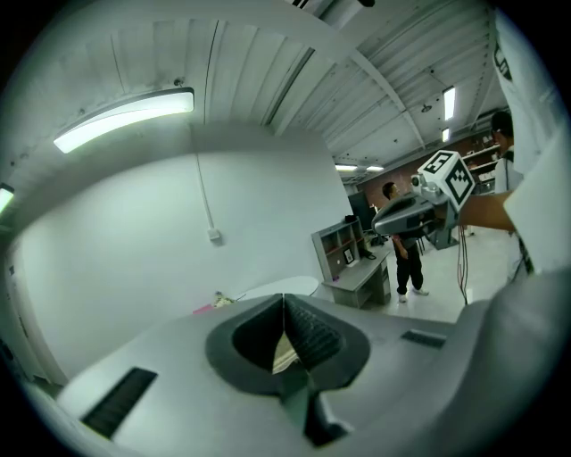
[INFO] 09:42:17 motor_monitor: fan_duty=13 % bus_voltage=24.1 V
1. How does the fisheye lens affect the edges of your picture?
The edges are curved and distorted, and the corners fade to black.
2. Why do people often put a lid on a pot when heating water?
A lid traps heat and steam, so the water boils faster and uses less energy.
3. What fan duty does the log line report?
The log line reports a fan duty of 13 %.
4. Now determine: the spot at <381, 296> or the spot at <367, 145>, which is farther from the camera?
For the spot at <381, 296> versus the spot at <367, 145>, the deeper object is the spot at <367, 145>.
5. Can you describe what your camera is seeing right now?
I see a fisheye view of a room with white walls and a ribbed ceiling, my gripper in the foreground, a desk with shelves, people in the background, and a handheld device with a marker cube on the right.
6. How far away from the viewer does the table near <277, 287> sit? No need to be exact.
The camera sees the table near <277, 287> at a depth of 1.0m.
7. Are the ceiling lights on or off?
They are on.
